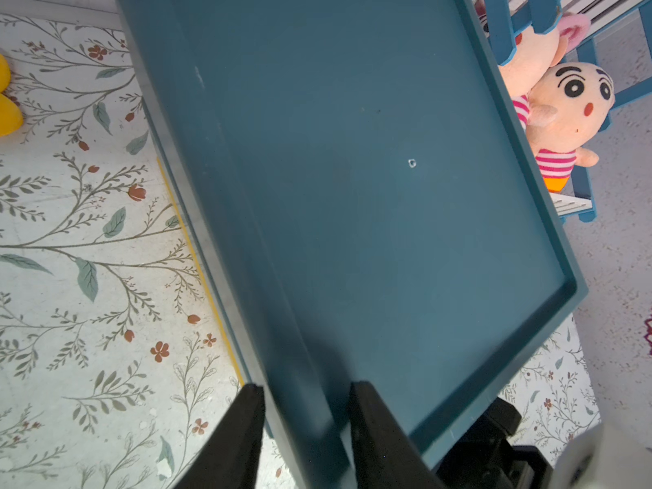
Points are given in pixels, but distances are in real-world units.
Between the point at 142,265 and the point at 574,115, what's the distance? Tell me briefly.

54.2 cm

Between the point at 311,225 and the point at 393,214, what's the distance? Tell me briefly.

3.9 cm

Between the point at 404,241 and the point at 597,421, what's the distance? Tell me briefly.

71.6 cm

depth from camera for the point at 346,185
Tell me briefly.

11.1 cm or so.

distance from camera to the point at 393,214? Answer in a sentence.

I'd say 11.9 cm.

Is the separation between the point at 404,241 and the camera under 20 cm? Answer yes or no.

Yes.

